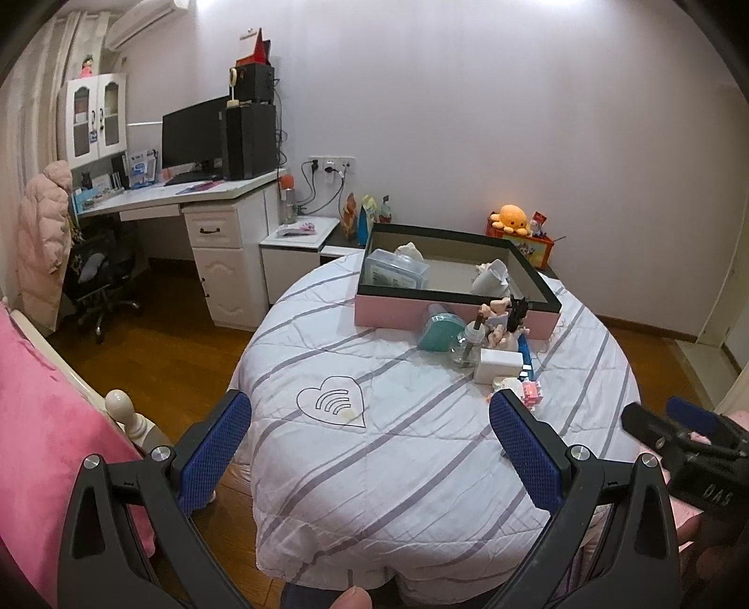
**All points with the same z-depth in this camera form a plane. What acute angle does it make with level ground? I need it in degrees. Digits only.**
55

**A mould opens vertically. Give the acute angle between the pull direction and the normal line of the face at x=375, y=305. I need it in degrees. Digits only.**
86

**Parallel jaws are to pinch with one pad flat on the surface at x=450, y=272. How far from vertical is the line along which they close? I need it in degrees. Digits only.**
3

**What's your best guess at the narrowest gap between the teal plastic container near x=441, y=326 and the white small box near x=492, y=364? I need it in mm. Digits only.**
37

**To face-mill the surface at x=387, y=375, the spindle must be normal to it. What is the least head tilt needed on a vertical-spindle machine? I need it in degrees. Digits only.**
0

